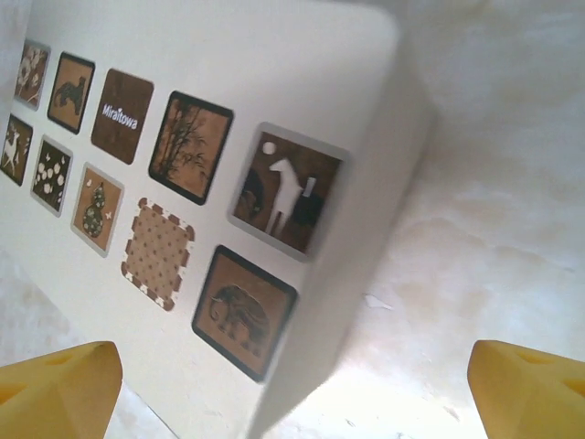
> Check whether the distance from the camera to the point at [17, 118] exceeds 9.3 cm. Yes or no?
yes
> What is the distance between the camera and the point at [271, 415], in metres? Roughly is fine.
The depth is 0.15 m.
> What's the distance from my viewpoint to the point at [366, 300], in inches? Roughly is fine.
Roughly 8 in.
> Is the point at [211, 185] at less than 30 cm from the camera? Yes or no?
yes
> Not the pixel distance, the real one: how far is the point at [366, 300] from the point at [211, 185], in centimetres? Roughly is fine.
Around 11 cm, point to point.
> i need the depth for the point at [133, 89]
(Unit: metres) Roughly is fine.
Around 0.17 m.
